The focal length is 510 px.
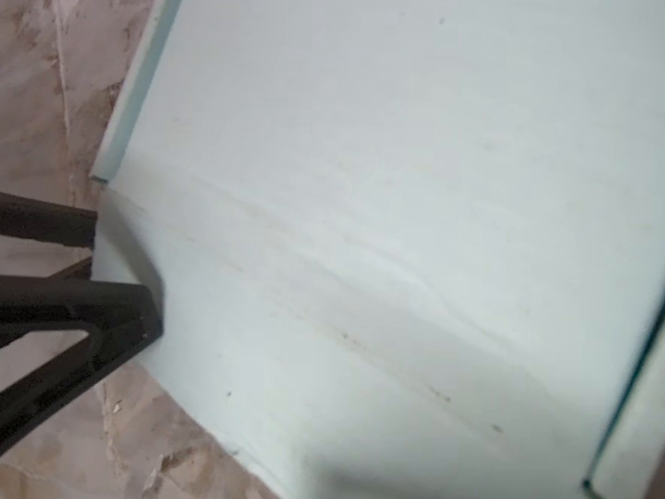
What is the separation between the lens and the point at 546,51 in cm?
8.6

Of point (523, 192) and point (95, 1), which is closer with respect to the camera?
point (523, 192)

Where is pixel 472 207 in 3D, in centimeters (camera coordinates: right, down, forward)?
(2.6, -0.7, 9.0)

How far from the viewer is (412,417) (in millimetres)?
93

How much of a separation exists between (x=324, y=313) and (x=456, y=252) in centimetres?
3.2

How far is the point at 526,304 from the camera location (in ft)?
0.268

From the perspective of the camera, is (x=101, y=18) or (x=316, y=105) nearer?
(x=316, y=105)

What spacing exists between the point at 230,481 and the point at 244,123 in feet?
0.334

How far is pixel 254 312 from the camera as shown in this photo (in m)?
0.121

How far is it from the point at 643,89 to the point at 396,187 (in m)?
0.047

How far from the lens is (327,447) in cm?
10.5

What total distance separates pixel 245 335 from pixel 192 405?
2.6 cm

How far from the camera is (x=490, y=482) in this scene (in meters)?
0.083

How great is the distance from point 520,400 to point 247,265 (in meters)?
0.069

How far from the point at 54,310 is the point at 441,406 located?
0.093m

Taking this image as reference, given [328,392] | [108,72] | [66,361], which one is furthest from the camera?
[108,72]

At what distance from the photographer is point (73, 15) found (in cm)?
27.4

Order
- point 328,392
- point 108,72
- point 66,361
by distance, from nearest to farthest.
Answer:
point 328,392, point 66,361, point 108,72

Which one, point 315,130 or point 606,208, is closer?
point 606,208

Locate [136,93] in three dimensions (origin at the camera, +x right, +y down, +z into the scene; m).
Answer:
(-0.053, -0.041, 0.158)

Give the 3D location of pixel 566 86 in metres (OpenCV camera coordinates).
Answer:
(0.040, -0.026, 0.083)

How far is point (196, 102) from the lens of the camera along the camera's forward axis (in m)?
0.143

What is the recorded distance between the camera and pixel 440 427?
8.9 cm
